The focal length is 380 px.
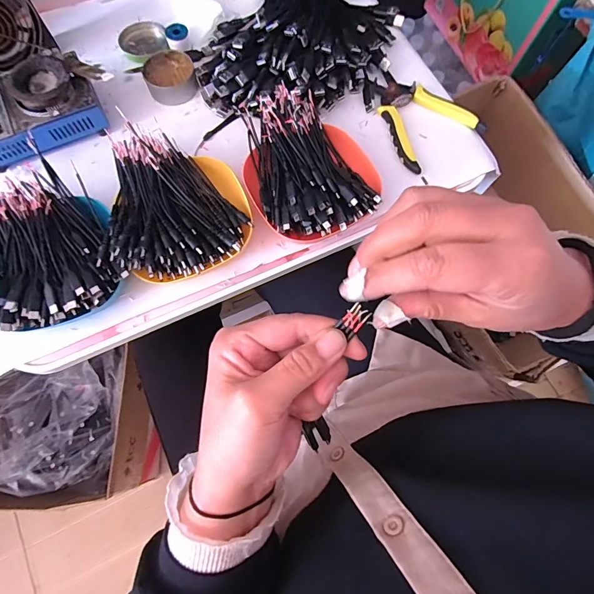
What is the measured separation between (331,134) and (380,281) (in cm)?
31.5

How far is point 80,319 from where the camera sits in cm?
38.9

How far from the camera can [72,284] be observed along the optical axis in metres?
0.359

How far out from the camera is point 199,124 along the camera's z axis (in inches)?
18.89

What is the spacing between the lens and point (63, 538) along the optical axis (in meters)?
0.820

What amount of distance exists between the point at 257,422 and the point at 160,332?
47.3 centimetres

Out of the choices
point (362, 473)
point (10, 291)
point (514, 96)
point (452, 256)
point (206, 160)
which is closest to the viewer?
point (452, 256)

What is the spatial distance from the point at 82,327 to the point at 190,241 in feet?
0.484

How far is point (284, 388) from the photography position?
195mm

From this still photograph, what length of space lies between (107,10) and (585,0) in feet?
2.192

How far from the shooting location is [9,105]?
0.433 m

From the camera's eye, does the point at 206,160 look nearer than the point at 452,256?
No

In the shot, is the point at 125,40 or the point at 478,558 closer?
the point at 478,558

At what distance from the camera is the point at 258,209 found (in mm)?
406

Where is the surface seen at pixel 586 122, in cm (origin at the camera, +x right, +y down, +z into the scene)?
(46.6, -28.1, 60.9)

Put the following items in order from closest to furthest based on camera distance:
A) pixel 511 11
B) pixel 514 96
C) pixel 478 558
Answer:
pixel 478 558, pixel 514 96, pixel 511 11

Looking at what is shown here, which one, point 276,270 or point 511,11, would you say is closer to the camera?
point 276,270

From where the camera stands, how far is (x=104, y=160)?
1.517 ft

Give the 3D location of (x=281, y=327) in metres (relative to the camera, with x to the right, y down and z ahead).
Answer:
(-0.009, 0.018, 0.218)

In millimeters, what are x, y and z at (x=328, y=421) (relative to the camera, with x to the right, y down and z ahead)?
(29, 116, 350)

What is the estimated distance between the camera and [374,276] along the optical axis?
0.186 meters

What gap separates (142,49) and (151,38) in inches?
0.92

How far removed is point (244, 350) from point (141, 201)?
0.841ft
